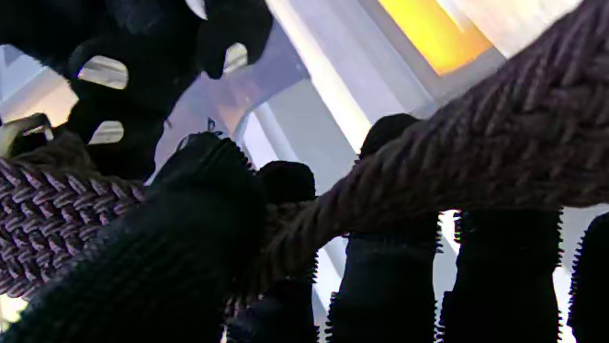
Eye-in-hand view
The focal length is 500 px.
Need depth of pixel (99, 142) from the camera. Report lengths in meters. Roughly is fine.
0.18 meters

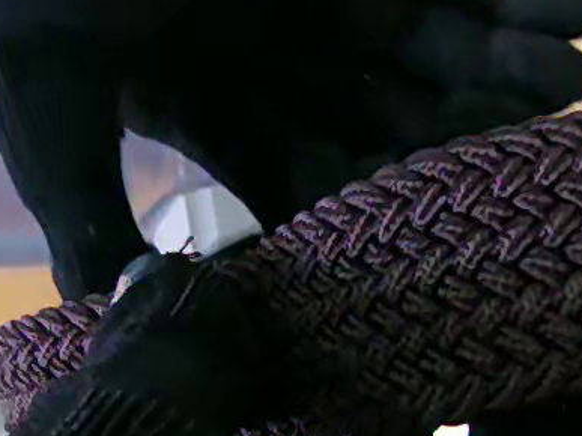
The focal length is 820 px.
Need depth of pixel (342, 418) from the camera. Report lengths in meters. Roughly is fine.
0.10 meters

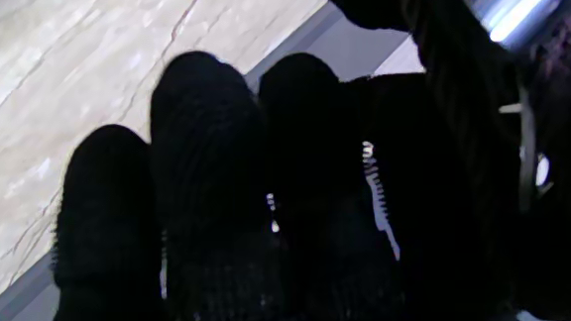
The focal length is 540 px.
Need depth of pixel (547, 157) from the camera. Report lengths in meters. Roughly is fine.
0.09 meters

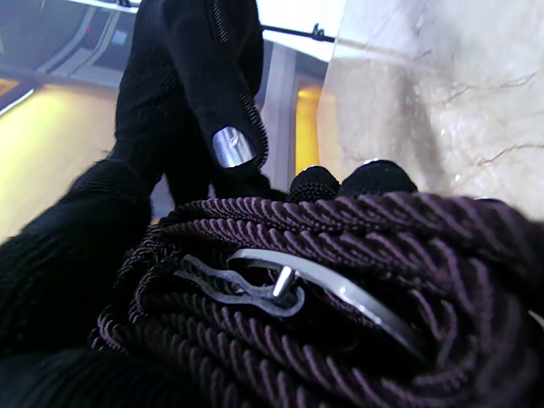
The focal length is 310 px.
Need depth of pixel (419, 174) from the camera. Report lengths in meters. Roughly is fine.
0.29 meters

